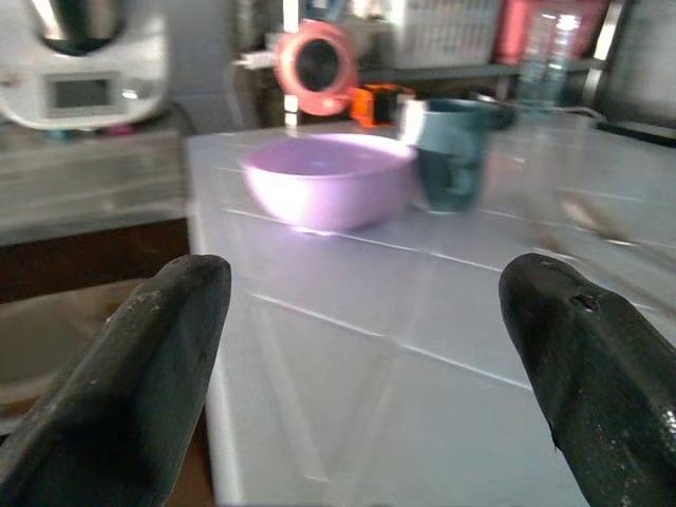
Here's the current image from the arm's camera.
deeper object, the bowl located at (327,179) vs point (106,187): point (106,187)
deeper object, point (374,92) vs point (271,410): point (374,92)
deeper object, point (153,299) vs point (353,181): point (353,181)
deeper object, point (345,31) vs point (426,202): point (345,31)
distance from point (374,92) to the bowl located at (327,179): 484 mm
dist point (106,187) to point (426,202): 381 mm
